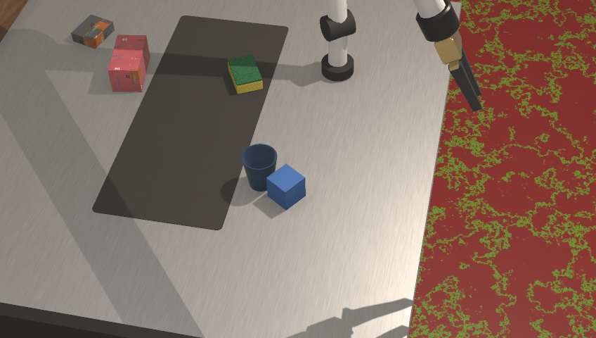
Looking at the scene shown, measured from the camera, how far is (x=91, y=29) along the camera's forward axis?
235.5 cm

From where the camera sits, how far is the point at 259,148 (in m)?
1.997

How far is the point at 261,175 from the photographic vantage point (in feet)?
6.430

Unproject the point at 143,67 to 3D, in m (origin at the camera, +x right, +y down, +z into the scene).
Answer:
(-0.370, -0.241, 2.241)

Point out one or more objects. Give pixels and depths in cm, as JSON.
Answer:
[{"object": "sponge", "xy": [244, 74], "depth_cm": 221.5}, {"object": "block", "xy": [286, 186], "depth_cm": 193.8}]

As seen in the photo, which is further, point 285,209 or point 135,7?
point 135,7

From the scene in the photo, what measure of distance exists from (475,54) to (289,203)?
1523mm

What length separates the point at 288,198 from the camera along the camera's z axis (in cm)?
195.0

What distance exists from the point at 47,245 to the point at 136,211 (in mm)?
194

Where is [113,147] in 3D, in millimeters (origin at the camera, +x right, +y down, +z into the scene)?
(-415, -48, 2110)

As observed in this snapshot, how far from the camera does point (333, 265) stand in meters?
1.869

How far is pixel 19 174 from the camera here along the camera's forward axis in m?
2.060

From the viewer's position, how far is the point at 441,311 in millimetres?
2545

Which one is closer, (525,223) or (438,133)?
(438,133)

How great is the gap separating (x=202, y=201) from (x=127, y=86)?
40.3 cm

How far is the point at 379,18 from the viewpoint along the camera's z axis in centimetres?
240.0

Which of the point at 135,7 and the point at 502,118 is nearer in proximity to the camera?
the point at 135,7

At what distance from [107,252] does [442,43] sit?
81.0 cm
